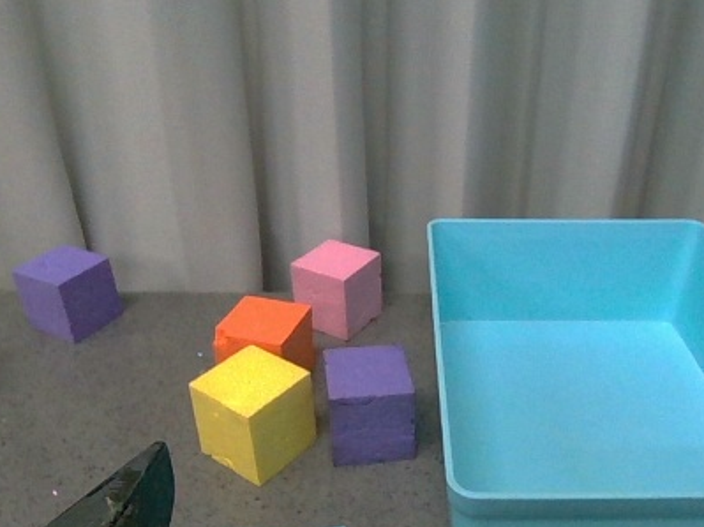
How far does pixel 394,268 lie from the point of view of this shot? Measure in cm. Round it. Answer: 74 cm
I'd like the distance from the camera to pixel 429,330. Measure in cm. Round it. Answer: 64 cm
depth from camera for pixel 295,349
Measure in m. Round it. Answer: 0.54 m
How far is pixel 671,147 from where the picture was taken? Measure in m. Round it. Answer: 0.68 m
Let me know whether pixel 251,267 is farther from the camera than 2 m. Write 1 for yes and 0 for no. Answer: 0
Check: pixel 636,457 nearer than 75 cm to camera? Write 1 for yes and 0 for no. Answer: 1
